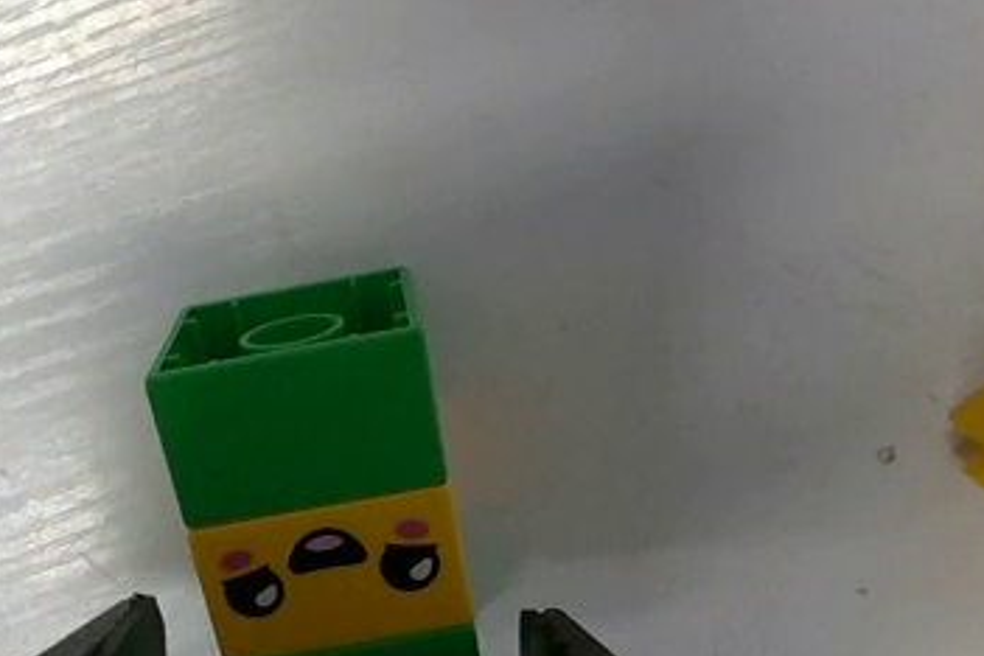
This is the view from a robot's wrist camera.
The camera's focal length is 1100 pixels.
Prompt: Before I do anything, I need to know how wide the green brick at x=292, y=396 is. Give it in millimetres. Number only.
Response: 30

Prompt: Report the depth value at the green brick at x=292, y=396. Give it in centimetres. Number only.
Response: 12.1

